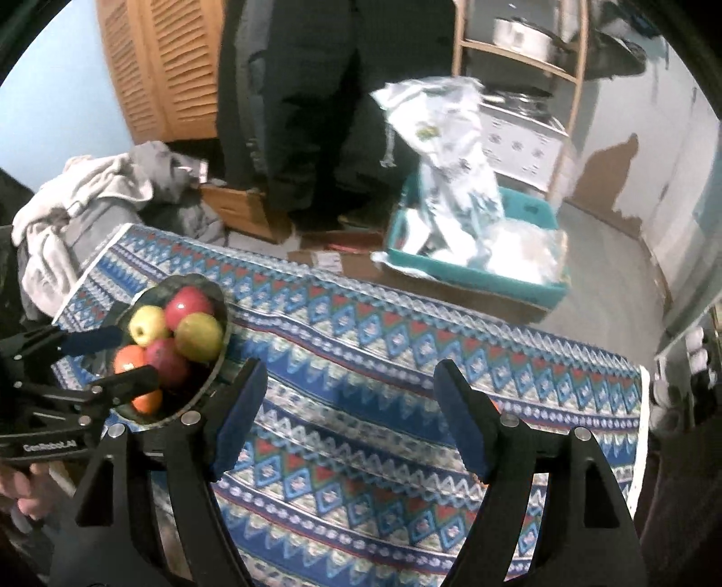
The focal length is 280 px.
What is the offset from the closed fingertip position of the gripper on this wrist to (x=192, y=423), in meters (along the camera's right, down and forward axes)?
(-0.049, 0.004, -0.061)

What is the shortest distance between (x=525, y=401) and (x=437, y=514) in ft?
0.581

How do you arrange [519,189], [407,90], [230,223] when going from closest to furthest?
[407,90], [519,189], [230,223]

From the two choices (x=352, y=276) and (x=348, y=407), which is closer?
(x=348, y=407)

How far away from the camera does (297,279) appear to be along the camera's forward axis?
39.9cm

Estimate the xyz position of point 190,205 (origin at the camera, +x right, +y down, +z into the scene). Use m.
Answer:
(-0.589, -0.321, 0.876)

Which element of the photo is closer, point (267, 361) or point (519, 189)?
point (267, 361)

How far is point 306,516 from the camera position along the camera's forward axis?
22.2 cm

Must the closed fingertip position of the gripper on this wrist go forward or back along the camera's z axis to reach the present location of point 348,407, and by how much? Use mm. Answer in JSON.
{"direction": "forward", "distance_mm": 170}

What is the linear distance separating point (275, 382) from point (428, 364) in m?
0.184

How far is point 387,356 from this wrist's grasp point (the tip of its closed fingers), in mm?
215

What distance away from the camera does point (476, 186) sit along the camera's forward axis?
492mm

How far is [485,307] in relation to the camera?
47.3cm

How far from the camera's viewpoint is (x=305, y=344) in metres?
0.333

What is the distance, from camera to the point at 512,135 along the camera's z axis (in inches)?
18.53

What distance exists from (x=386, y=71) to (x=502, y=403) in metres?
0.560

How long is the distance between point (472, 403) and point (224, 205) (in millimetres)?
1035

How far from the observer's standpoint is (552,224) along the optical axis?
0.484 metres

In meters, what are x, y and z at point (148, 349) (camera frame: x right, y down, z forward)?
(-0.269, 0.077, 0.296)

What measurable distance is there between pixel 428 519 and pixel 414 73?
690 millimetres

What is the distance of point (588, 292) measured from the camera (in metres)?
0.799

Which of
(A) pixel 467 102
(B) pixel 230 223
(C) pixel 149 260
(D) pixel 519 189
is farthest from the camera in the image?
(B) pixel 230 223

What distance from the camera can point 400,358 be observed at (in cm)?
33.3

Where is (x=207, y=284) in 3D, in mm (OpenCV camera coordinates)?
(-203, -11, 365)

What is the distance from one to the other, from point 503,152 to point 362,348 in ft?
1.804

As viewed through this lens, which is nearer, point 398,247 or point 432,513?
point 432,513

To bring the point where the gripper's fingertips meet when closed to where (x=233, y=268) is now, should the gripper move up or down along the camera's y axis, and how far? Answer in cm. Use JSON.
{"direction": "up", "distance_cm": 7.5}
